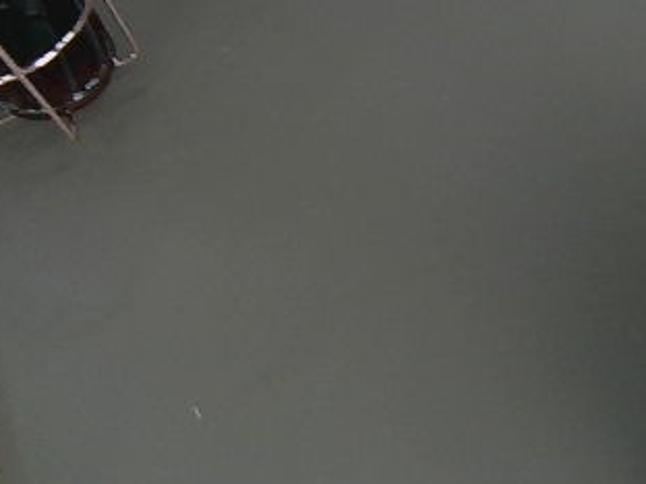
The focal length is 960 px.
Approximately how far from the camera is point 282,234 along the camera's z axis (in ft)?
1.460

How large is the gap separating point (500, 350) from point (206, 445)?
0.419 feet

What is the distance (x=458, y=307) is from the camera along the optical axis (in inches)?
15.84

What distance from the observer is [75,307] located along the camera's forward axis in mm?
465

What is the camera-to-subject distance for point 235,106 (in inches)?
19.14

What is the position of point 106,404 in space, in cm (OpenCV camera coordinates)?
(-9.2, 6.9, 43.7)

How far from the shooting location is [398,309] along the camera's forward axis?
16.17 inches

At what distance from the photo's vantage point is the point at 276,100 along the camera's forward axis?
18.88 inches

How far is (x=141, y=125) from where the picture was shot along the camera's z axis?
1.639ft

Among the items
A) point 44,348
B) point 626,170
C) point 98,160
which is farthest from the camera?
point 98,160

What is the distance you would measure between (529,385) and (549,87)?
141 mm

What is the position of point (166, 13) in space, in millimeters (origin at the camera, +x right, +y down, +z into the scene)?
(-86, -126, 529)

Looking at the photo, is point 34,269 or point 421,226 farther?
point 34,269

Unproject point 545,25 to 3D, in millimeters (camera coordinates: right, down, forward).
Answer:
(107, -104, 447)

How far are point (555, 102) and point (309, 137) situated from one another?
119mm

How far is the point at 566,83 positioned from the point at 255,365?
0.616ft

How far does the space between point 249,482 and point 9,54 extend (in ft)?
0.712

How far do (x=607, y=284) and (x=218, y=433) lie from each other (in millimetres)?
172

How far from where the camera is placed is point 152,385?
0.434 metres

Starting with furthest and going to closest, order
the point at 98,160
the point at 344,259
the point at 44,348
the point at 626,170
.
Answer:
1. the point at 98,160
2. the point at 44,348
3. the point at 344,259
4. the point at 626,170

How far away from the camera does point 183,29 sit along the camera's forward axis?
1.705ft

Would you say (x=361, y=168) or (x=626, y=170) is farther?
(x=361, y=168)

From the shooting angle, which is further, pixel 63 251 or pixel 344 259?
pixel 63 251
